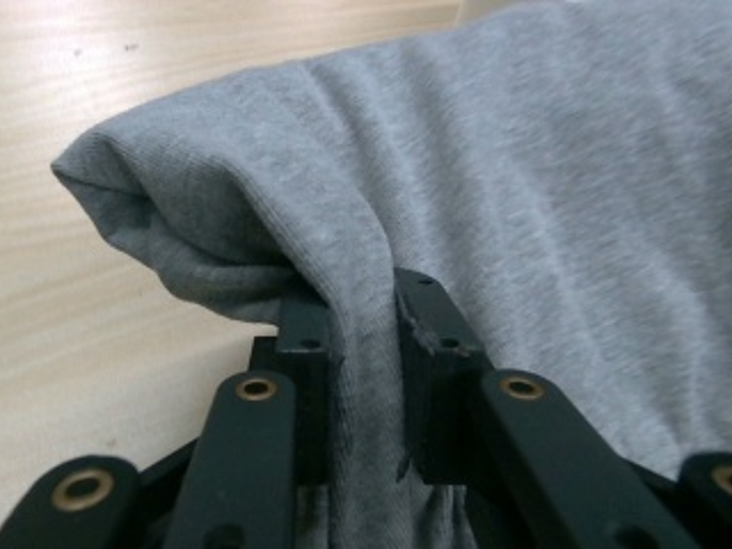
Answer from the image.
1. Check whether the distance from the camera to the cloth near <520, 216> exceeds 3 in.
Yes
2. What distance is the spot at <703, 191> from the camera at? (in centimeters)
15.1 cm
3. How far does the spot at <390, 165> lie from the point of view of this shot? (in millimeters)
129 mm
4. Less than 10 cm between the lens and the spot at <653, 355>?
No
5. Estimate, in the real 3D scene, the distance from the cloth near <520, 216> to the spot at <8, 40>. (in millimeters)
327 mm
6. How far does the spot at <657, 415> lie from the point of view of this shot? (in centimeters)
13.9 cm
